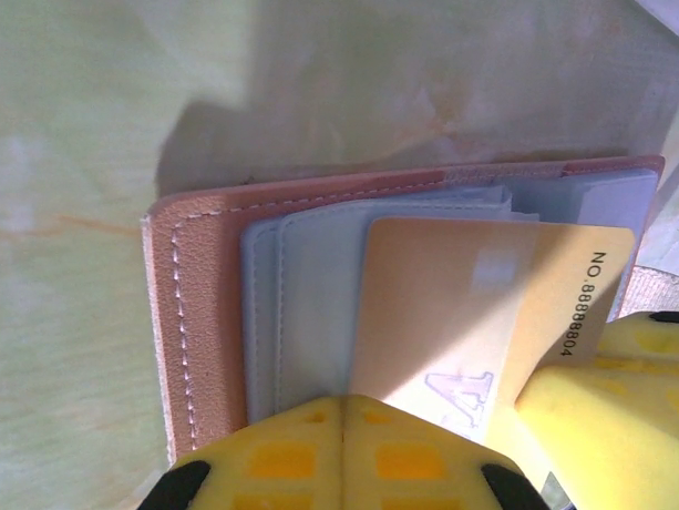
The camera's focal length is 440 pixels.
From the viewpoint of this photo, the point at (x=132, y=355) is 68 millimetres away.
From the viewpoint of this photo, the point at (x=296, y=130) is 69 millimetres away.
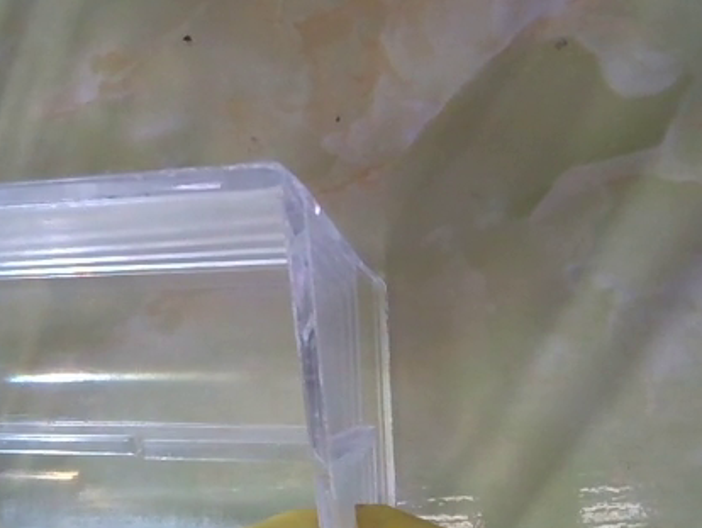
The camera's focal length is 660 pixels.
From the viewpoint of this photo, the point at (x=399, y=19) is 123 millimetres away.
From the viewpoint of this photo, the point at (x=34, y=284) is 142 millimetres away.
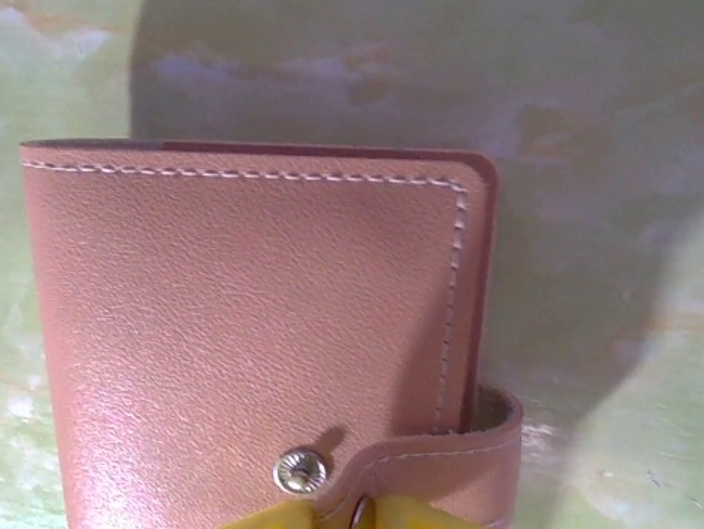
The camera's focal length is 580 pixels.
From the viewpoint of this photo, the point at (x=229, y=398) is 93 millimetres away.
From the viewpoint of this photo, the point at (x=530, y=346) is 105 millimetres away.
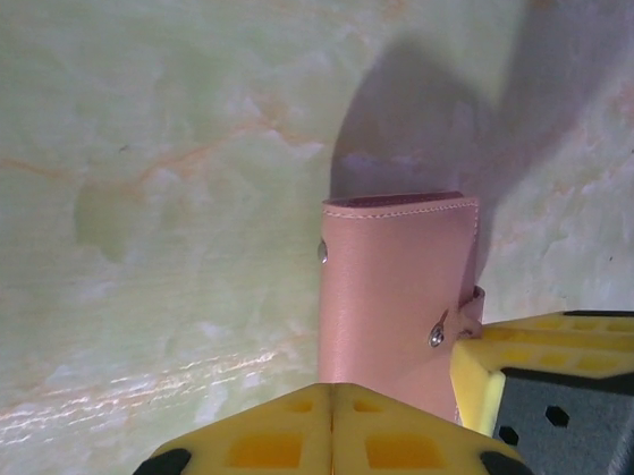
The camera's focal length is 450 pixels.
From the viewpoint of this photo, the point at (x=110, y=438) is 123 millimetres away.
From the viewpoint of this photo, the point at (x=493, y=319) is 224 millimetres away.
